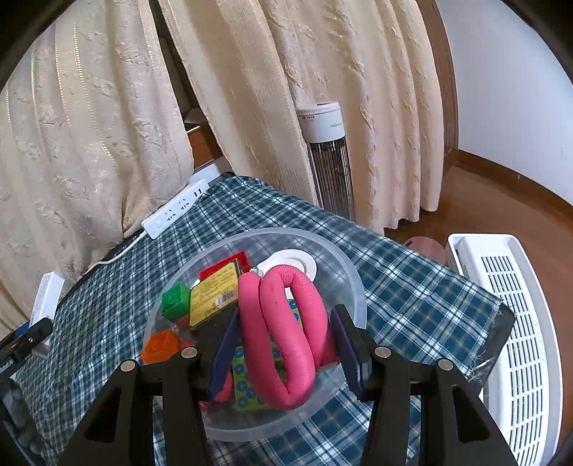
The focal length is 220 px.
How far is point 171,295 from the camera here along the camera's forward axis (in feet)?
0.70

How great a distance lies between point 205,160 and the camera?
54.1 centimetres

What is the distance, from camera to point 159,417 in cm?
14.6

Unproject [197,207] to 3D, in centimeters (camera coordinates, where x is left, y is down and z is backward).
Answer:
(20.5, -10.1, -46.6)

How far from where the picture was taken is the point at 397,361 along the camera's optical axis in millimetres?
66

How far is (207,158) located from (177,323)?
1.603ft

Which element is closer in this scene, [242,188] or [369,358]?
[369,358]

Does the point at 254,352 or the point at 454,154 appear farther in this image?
the point at 454,154

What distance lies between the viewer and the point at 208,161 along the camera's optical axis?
0.55 meters

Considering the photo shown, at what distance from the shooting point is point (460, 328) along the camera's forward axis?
0.14 meters

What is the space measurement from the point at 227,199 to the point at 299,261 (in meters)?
0.28

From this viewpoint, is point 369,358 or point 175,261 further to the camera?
point 175,261

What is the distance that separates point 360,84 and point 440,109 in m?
0.69

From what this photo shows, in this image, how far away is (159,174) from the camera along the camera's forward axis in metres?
0.37

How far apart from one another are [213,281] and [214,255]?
0.214 feet

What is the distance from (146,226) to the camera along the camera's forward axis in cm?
40.6

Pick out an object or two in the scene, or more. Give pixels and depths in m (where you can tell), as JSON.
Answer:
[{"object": "box", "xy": [47, 297]}, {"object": "bent pink foam roller", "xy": [290, 333], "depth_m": 0.098}, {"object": "bowl", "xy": [353, 276], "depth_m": 0.180}, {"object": "tower heater", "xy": [330, 157], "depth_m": 0.560}, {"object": "white slatted appliance", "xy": [526, 352]}]

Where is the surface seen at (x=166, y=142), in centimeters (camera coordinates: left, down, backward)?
(24.7, -22.3, -35.8)
